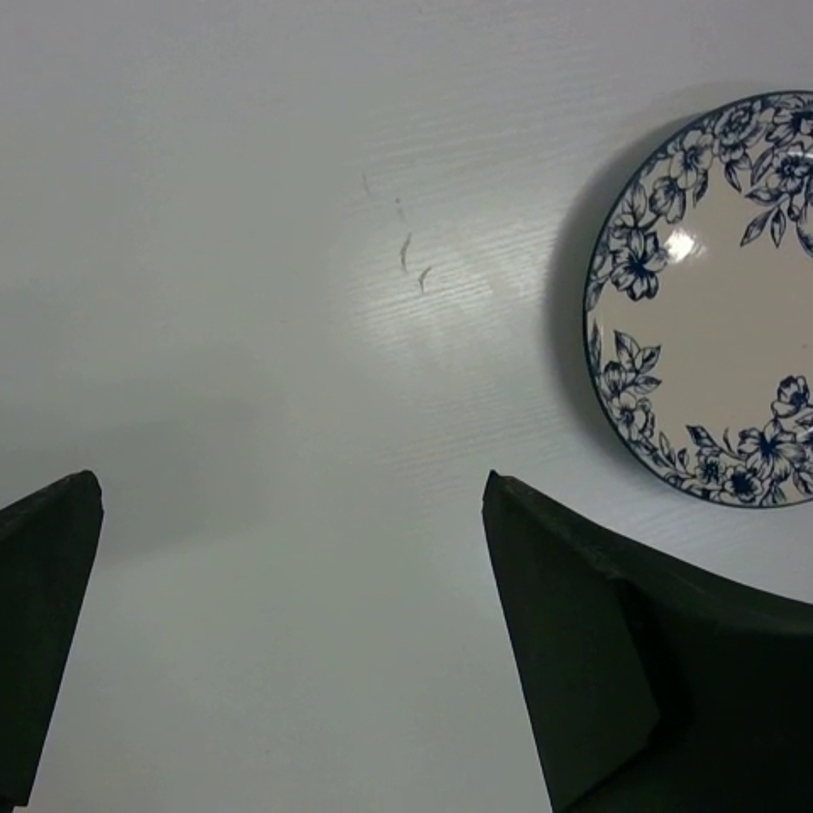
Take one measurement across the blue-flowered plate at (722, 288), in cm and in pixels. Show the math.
True span ≈ 20.5 cm
Opposite edges: (719, 109), (719, 503)
Apparent span = 503 - 109 = 394 px
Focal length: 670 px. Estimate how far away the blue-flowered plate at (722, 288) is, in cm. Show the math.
Distance = focal length · true span / apparent span = 670 · 20.5 / 394 = 34.9 cm
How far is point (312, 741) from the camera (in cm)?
38.0
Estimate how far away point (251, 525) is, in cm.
35.8
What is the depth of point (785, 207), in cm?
35.3
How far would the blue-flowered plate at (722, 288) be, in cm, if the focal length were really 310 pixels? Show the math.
Distance = focal length · true span / apparent span = 310 · 20.5 / 394 = 16.1 cm
